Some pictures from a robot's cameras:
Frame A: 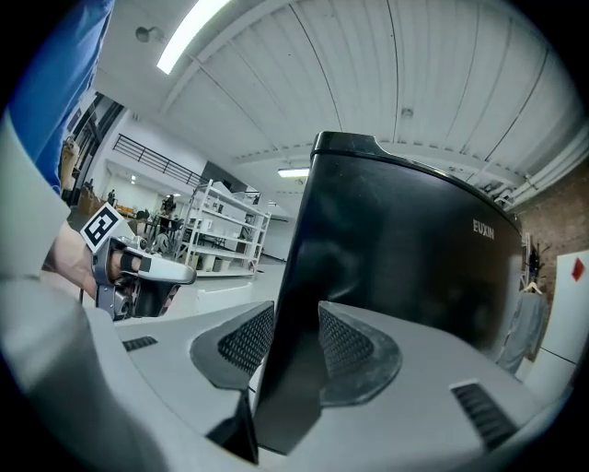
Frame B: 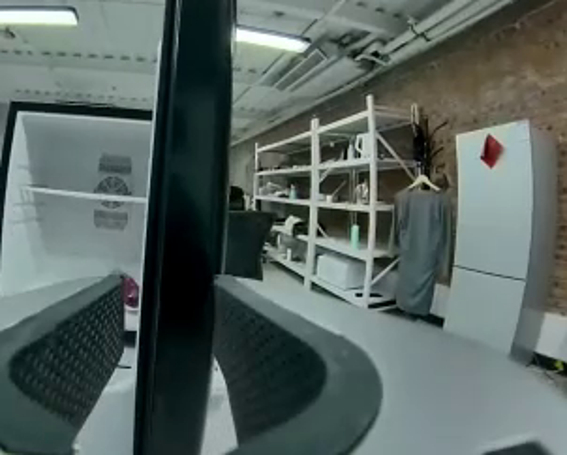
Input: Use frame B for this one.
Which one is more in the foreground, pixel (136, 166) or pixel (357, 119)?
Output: Looks like pixel (136, 166).
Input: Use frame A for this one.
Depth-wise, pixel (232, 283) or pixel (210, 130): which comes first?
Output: Pixel (210, 130) sits closer.
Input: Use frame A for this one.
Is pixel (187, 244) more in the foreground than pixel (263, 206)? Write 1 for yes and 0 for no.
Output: 1
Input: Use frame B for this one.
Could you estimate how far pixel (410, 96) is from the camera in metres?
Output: Roughly 2.94 metres from the viewpoint.
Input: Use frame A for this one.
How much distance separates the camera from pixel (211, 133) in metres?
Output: 2.20 metres or so.
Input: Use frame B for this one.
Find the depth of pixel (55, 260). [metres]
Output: It's 0.60 metres away.
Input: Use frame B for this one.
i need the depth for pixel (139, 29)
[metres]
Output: Roughly 2.36 metres.
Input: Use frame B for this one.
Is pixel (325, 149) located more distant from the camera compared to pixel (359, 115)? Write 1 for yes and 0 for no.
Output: 1
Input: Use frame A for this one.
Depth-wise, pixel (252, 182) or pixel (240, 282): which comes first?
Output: Pixel (240, 282).
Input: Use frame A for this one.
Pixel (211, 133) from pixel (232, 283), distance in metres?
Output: It comes to 3.31 metres.
